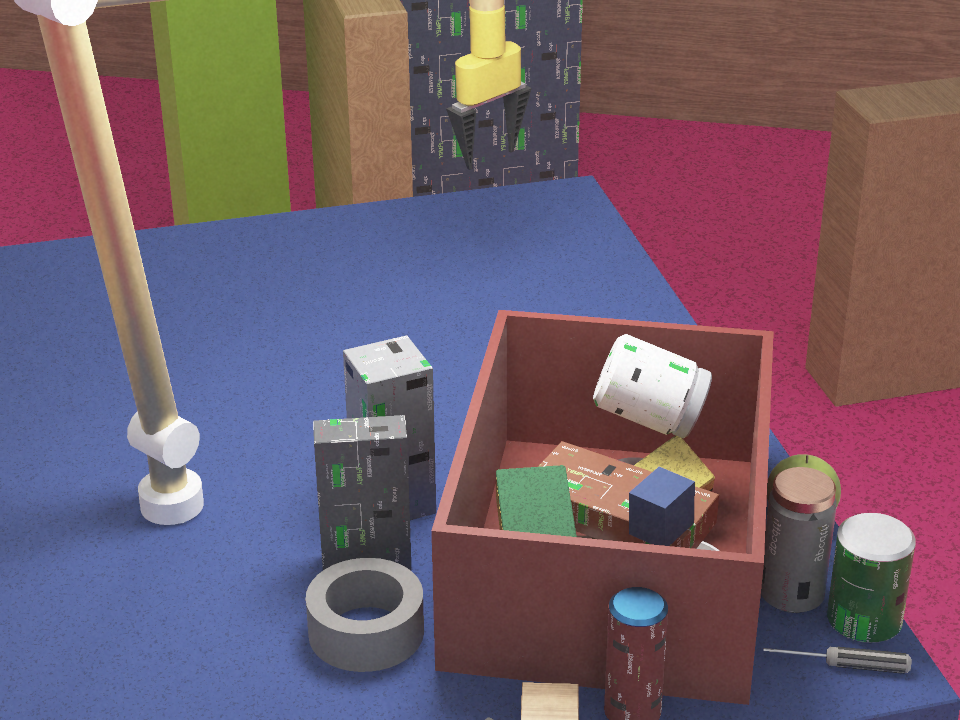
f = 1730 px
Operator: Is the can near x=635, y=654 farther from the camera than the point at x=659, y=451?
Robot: No.
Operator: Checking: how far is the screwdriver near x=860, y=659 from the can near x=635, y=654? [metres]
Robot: I'd say 0.25 m.
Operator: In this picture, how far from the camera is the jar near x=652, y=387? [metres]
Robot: Approximately 1.77 m.
